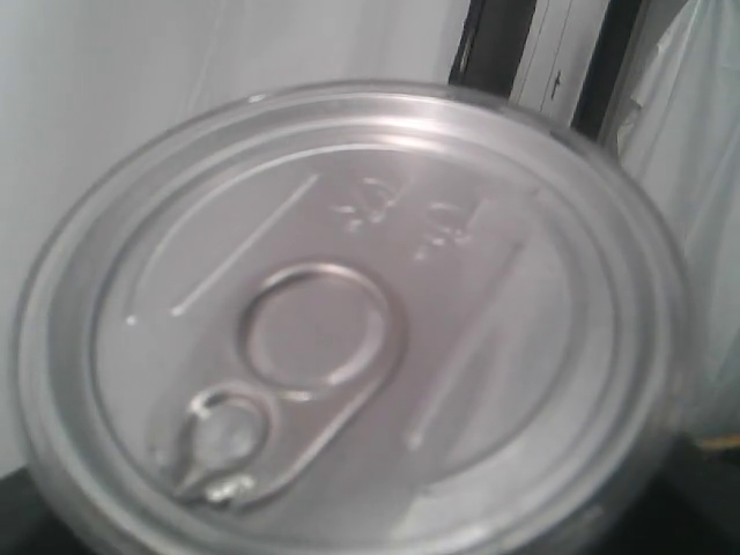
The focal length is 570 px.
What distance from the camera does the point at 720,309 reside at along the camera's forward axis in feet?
6.166

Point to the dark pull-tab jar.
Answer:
(347, 325)

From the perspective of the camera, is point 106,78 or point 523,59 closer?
point 106,78

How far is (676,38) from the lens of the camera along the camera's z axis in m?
1.811

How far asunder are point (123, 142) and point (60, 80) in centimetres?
6.1

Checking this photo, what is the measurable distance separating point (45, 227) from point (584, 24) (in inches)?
92.35

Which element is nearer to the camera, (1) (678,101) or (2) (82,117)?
(2) (82,117)

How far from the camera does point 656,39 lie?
1.991 meters

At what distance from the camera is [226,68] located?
18.46 inches

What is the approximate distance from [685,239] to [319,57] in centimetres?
174.7

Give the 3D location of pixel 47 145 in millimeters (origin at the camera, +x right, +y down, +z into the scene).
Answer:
(-202, -67, 362)

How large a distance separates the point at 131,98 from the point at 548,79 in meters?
2.015

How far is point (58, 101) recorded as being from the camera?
14.12 inches

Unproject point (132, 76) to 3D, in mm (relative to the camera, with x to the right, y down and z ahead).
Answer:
(-164, -121, 399)

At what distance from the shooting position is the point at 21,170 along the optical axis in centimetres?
35.2

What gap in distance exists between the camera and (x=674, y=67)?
183.0cm

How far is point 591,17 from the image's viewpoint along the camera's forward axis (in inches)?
90.87

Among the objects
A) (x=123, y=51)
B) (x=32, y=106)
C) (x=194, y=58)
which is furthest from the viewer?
(x=194, y=58)
